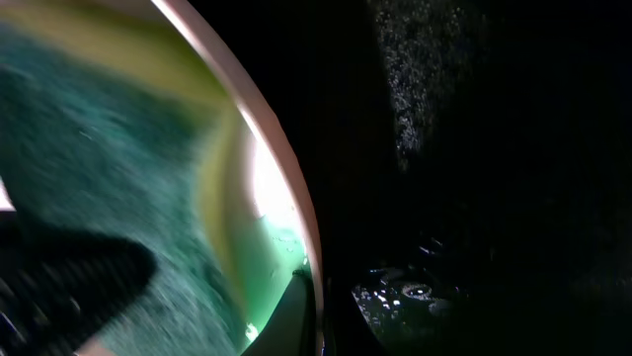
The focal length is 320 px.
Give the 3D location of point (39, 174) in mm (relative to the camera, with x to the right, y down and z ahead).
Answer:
(-100, -1, 116)

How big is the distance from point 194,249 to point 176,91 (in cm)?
5.3

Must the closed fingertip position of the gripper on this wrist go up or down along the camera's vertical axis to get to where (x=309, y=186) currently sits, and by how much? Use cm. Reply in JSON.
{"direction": "up", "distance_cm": 3.2}

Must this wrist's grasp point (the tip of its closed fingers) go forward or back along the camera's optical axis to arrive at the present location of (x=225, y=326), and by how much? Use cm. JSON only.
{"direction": "forward", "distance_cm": 2.6}

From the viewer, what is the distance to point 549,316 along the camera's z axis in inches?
3.11

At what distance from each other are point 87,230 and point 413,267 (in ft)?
0.390

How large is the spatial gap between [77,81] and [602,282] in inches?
5.78

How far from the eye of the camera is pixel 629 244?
0.066 meters

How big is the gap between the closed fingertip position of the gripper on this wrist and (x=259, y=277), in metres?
0.020

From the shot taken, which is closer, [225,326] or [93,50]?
[93,50]

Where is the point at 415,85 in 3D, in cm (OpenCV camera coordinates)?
(2.3, -2.0, 7.1)

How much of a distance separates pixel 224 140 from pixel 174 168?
2.1 centimetres

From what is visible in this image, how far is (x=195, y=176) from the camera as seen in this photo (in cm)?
9.8

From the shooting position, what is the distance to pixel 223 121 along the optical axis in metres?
0.088

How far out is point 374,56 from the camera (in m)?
0.072

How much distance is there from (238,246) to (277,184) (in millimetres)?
29

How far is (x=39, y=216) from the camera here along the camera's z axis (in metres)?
0.125

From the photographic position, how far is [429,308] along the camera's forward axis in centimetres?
9.3

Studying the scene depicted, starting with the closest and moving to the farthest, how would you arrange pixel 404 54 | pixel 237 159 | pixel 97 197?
pixel 404 54
pixel 237 159
pixel 97 197

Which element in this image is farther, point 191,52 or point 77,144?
point 77,144

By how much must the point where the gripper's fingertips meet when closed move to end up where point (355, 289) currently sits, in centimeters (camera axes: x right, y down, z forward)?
(1.4, 0.0, 0.5)

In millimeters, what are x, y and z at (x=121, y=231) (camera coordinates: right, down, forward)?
(-70, 20, 117)

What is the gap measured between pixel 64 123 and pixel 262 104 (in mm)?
73

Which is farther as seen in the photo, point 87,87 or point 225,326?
point 225,326

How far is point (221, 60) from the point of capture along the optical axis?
7.3 centimetres

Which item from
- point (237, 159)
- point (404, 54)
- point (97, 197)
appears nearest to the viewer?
point (404, 54)

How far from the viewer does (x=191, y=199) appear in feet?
0.333
